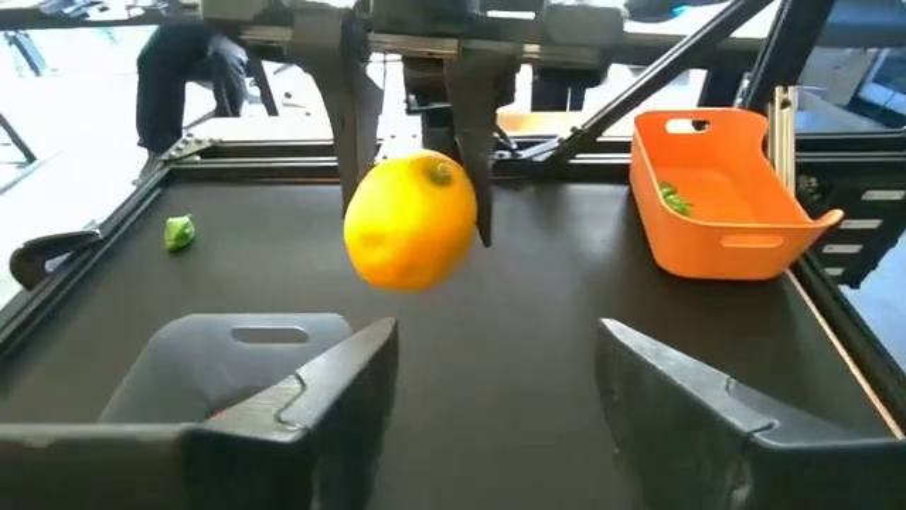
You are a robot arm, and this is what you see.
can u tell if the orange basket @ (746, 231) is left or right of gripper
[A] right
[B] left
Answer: [A] right
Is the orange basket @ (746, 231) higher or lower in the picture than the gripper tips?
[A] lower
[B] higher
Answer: [B] higher
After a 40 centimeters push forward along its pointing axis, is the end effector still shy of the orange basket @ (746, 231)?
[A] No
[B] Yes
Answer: [A] No
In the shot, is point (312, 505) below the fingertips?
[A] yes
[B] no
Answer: [A] yes
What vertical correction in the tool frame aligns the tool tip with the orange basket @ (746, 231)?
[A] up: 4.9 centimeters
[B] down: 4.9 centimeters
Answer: [B] down: 4.9 centimeters
